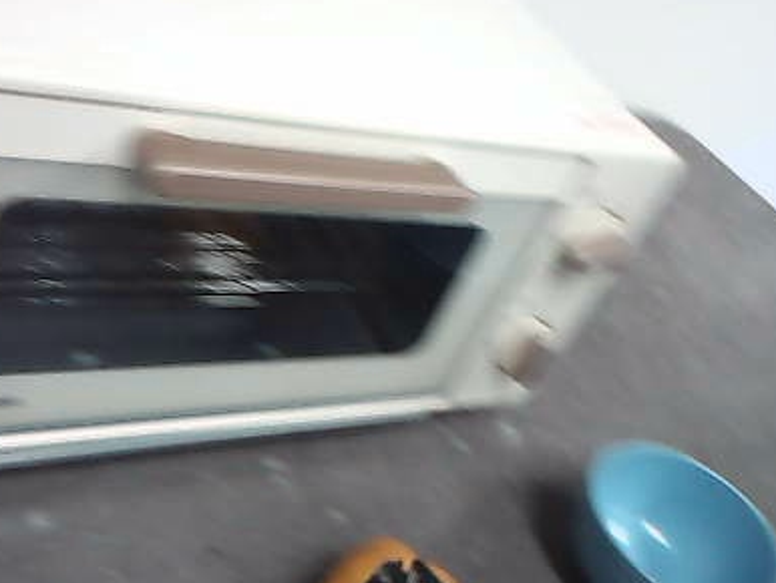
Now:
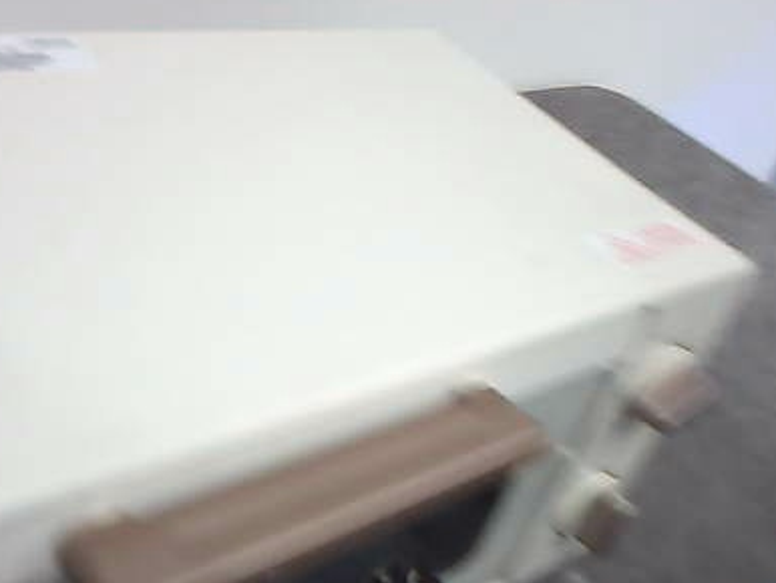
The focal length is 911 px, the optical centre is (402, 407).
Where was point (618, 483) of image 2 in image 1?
[550, 333]
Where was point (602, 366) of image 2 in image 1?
[541, 199]
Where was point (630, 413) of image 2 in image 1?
[564, 261]
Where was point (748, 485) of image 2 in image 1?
[679, 413]
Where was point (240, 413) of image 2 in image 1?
[263, 101]
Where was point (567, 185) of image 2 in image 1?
[554, 75]
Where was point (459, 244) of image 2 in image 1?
[453, 76]
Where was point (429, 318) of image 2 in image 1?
[412, 103]
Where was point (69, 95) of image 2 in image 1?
out of view
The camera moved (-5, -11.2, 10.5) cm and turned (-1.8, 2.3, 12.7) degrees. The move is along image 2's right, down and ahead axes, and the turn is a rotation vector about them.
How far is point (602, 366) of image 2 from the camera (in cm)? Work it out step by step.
Match in image 1: (541, 199)
Lens distortion: small
Corrected for the turn = (541, 199) rotated by (1.8, -2.3, -12.7) degrees = (453, 148)
Parallax in y = 148 − 366 = -218 px
Pixels from centre = 148 − 407 = -259 px
Depth = (focal length × move down − pixels from centre × move ahead) ÷ parallax = (911 × (-11.2) − (-259) × 10.5) ÷ (-218) = (-10203.2 − (-2719.5)) ÷ (-218) = -7483.7 ÷ (-218) = 34.3 cm
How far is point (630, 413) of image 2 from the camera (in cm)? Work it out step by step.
Match in image 1: (564, 261)
Lens distortion: small
Corrected for the turn = (564, 261) rotated by (1.8, -2.3, -12.7) degrees = (489, 204)
Parallax in y = 204 − 413 = -209 px
Pixels from centre = 204 − 407 = -203 px
Depth = (focal length × move down − pixels from centre × move ahead) ÷ parallax = (911 × (-11.2) − (-203) × 10.5) ÷ (-209) = (-10203.2 − (-2131.5)) ÷ (-209) = -8071.7 ÷ (-209) = 38.6 cm
